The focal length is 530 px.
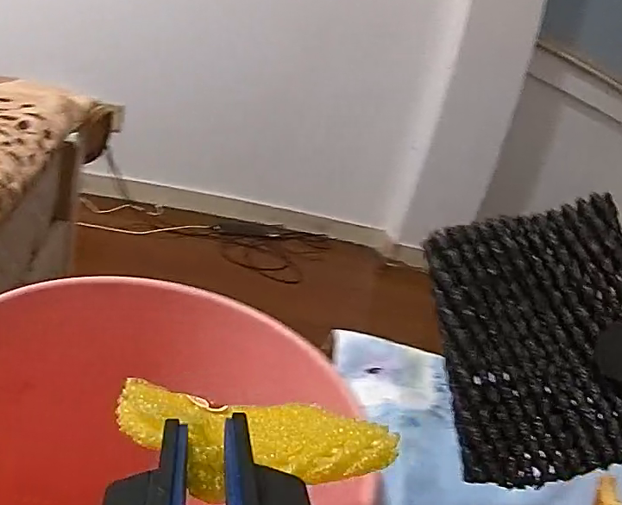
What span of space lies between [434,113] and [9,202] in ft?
4.821

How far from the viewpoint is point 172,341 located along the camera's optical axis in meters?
0.317

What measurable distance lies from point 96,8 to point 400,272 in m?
1.336

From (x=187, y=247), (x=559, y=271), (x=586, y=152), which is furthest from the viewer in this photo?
(x=586, y=152)

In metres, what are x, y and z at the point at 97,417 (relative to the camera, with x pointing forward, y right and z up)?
(0.316, -0.139, -0.109)

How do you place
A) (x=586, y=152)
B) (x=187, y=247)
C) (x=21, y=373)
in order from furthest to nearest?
(x=586, y=152) > (x=187, y=247) > (x=21, y=373)

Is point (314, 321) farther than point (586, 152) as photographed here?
No

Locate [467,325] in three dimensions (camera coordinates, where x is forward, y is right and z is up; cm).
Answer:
(18.0, 5.5, -2.4)

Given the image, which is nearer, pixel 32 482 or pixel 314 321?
pixel 32 482

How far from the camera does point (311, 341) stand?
1.311 meters

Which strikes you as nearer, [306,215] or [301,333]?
[301,333]

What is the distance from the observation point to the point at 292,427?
0.143 metres

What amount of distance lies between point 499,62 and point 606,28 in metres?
0.736

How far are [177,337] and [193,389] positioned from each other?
3.5cm

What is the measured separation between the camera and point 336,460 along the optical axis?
13.4cm

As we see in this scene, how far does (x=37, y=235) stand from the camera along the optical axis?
26.94 inches

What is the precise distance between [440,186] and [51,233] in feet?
4.380

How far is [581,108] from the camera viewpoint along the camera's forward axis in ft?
6.443

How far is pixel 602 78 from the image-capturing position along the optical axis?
6.229 ft

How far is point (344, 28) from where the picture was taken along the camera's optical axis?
1604mm

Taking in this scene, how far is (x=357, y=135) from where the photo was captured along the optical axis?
177.5 centimetres

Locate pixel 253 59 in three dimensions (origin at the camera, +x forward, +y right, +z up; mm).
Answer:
(1600, -163, 612)

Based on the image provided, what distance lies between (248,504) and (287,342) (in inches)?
8.82
